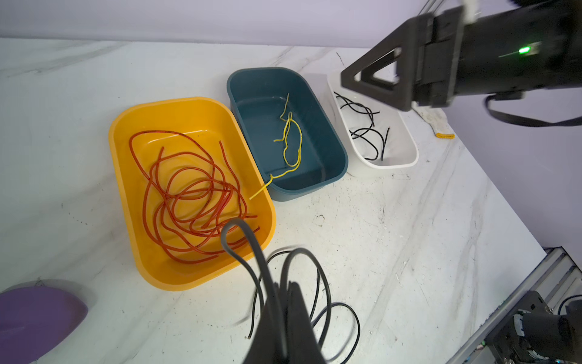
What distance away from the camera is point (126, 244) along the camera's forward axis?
272 mm

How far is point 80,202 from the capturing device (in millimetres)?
276

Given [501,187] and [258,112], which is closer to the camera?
[258,112]

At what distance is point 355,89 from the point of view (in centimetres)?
21.8

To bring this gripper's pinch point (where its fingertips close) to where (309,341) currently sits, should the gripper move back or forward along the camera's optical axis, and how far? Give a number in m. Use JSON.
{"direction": "back", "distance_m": 0.032}

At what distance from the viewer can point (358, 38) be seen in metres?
0.673

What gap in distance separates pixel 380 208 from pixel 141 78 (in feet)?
1.709

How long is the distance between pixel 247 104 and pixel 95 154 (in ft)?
0.860

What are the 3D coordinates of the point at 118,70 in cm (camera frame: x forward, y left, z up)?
(37.7, 30.9, 18.8)

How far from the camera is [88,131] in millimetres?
317

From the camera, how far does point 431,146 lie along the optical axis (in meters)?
0.557

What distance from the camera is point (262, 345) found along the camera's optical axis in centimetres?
6.2

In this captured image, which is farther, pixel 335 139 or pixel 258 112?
pixel 258 112

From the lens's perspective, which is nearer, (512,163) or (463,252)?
(463,252)

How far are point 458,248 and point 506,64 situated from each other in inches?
16.00

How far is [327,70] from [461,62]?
447mm

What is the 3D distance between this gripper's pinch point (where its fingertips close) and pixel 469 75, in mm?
212

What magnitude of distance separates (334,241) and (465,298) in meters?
0.276

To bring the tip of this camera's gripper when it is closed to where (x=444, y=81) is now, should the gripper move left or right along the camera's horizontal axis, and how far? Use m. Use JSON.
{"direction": "right", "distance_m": 0.127}

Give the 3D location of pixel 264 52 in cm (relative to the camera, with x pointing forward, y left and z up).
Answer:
(52.0, 5.3, 30.1)

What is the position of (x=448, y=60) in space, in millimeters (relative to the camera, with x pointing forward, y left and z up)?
(156, -125, 85)

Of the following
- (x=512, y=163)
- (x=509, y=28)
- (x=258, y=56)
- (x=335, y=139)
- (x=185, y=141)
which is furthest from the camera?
(x=512, y=163)

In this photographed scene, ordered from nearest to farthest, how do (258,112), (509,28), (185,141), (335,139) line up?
(509,28)
(185,141)
(335,139)
(258,112)

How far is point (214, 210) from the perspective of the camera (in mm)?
319

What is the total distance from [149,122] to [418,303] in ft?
1.708

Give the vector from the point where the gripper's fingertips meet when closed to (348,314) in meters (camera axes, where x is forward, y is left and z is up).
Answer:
(0.219, -0.097, -0.142)

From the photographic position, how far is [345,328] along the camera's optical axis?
0.996 ft
